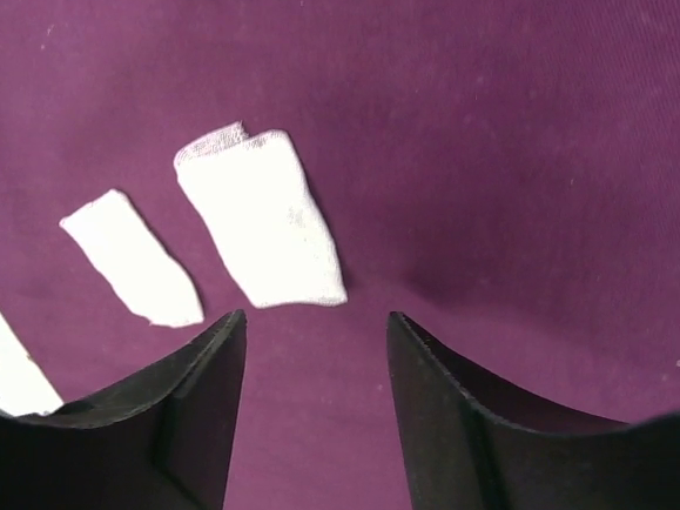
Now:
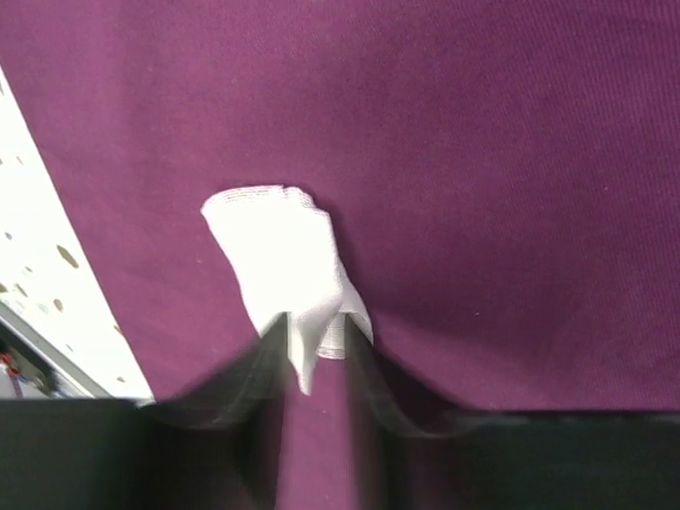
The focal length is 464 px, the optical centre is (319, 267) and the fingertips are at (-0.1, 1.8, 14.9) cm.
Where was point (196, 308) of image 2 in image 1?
[82, 314]
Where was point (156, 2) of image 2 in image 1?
out of view
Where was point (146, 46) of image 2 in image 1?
out of view
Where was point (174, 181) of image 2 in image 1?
[34, 204]
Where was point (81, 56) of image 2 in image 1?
out of view
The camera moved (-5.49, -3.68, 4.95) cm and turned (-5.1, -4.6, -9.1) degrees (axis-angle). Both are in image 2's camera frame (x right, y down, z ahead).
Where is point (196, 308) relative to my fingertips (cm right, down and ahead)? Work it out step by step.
Same point in image 1: (82, 314)
Lens distortion: small
Corrected for the turn = (82, 314) rotated by (5.1, 4.6, 9.1) degrees = (126, 238)
Parallax in x = 126 - 196 = -70 px
Pixels from centre = 126 - 319 = -193 px
Depth = (focal length * move right - pixels from centre * move ahead) / parallax = (464 * (-5.49) - (-193) * 4.95) / (-70) = (-2547.36 - (-955.35)) / (-70) = -1592.01 / (-70) = 22.7 cm
Right of the camera = (x - centre x) * depth / focal length = (196 - 319) * 22.7 / 464 = -6.0 cm
Down from the camera = (y - centre y) * depth / focal length = (308 - 267) * 22.7 / 464 = 2.0 cm
Offset = (right, down, depth) - fingertips = (-6.0, 2.0, 22.7) - (-0.1, 1.8, 14.9) = (-5.9, 0.2, 7.8) cm
Would closing now pinch that exact spot? no
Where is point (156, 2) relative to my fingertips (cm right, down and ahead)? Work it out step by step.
Same point in image 1: out of view, so can't triangulate
Estimated depth ≈ 13.0 cm
Right of the camera = (x - centre x) * depth / focal length = (156 - 319) * 13.0 / 464 = -4.6 cm
Down from the camera = (y - centre y) * depth / focal length = (2 - 267) * 13.0 / 464 = -7.4 cm
Offset = (right, down, depth) - fingertips = (-4.6, -7.4, 13.0) - (-0.1, 1.8, 14.9) = (-4.5, -9.2, -1.9) cm
Would closing now pinch that exact spot? no
